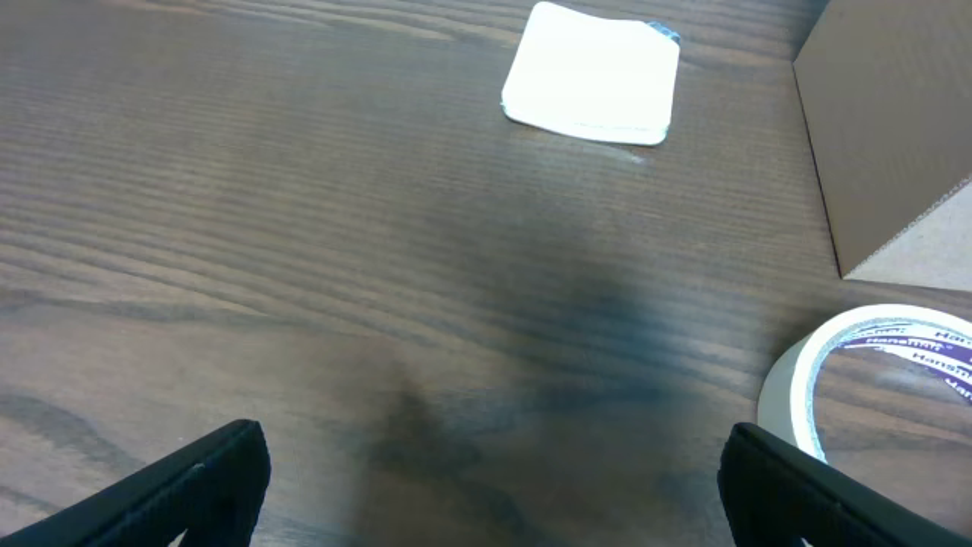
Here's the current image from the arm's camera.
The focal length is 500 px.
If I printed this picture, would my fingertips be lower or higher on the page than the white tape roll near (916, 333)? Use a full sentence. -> The fingertips are lower in the picture.
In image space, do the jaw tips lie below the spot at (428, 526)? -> No.
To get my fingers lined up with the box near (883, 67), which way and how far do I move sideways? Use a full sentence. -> The lateral move that lines the hand up with the box near (883, 67) is 15.1 centimetres to the right.
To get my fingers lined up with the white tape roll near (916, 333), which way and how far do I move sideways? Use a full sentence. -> The lateral move that lines the hand up with the white tape roll near (916, 333) is 14.9 centimetres to the right.
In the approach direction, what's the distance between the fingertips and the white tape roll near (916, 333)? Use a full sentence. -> Only counting the approach direction, the white tape roll near (916, 333) is forward of the fingertip plane by 7.3 centimetres.
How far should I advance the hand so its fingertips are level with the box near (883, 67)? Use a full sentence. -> The gripper's remaining advance to be level with the box near (883, 67) is 13.2 centimetres.
